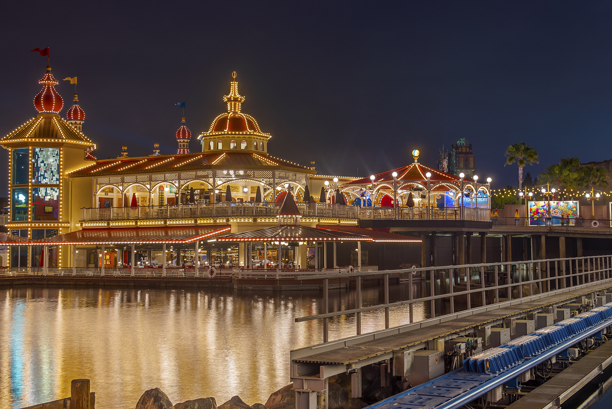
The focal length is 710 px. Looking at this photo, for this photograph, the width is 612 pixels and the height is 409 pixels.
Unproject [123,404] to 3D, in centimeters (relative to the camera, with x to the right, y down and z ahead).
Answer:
(-305, 334, 1197)

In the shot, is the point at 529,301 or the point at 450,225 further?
the point at 450,225

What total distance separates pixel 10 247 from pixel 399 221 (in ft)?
99.4

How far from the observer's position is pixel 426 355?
36.6ft

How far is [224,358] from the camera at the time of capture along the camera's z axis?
1643cm

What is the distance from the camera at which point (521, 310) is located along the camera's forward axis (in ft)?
52.0

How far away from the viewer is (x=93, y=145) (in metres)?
60.7

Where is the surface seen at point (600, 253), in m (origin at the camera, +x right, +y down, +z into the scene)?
(28.91, 4.76, 69.16)

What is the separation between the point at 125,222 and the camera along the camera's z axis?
5569 cm

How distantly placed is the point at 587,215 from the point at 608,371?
194ft

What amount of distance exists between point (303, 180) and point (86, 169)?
59.0ft

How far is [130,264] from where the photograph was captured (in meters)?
53.9

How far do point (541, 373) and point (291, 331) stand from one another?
30.0 ft

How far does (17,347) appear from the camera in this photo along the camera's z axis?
18.7 m

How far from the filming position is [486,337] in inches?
541

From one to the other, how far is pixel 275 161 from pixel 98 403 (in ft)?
150

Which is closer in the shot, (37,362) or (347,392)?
(347,392)

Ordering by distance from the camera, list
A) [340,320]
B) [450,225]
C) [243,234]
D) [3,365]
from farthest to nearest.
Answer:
[450,225] > [243,234] > [340,320] > [3,365]

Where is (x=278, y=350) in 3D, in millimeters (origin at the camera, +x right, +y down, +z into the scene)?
(-677, 3578, 17407)

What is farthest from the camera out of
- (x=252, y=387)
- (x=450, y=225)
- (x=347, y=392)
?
(x=450, y=225)

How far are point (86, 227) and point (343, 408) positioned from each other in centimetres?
5049

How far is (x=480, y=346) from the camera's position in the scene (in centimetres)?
1320

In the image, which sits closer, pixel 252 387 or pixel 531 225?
pixel 252 387
